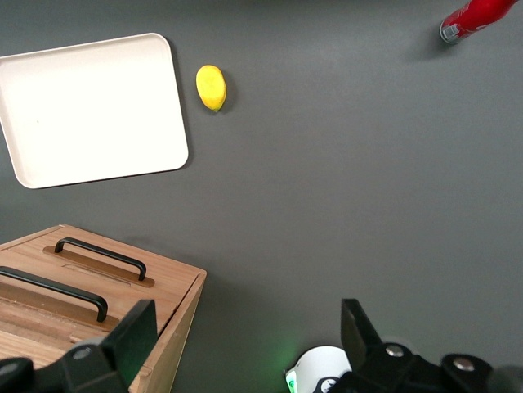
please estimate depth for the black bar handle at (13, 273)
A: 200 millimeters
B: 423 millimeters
B
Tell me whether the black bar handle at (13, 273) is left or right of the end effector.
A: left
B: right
A
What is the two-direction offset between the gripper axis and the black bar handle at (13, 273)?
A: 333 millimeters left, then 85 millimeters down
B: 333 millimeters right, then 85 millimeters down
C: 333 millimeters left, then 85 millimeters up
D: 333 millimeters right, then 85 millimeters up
A
